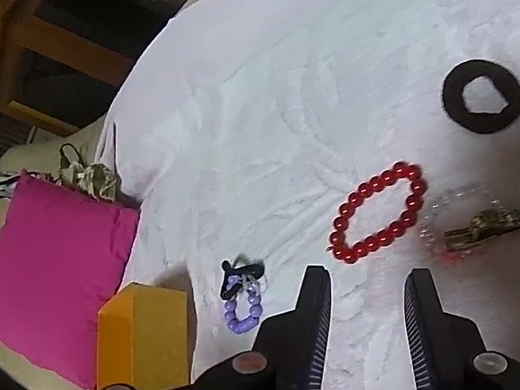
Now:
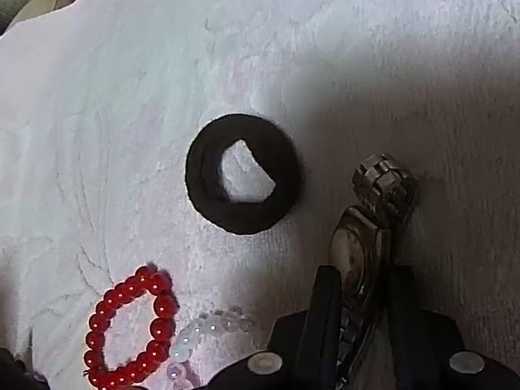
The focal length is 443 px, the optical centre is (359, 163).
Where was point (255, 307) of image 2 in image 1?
[492, 180]
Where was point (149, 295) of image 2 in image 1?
[403, 181]
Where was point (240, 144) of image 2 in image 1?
[480, 79]
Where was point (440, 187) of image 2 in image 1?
out of view
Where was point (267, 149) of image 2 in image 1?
[501, 82]
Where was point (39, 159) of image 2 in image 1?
[253, 105]
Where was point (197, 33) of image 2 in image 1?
[430, 7]
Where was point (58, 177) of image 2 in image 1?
[286, 115]
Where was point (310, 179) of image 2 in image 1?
out of view
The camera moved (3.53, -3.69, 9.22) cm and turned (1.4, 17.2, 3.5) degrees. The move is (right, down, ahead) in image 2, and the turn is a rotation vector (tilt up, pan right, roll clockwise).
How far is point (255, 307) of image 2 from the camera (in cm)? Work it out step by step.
Match in image 1: (492, 180)
Lens distortion: too large to triangulate
Depth ≈ 13.7 cm
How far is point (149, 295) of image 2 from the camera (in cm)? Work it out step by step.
Match in image 1: (403, 181)
Lens distortion: too large to triangulate
Depth ≈ 16.5 cm
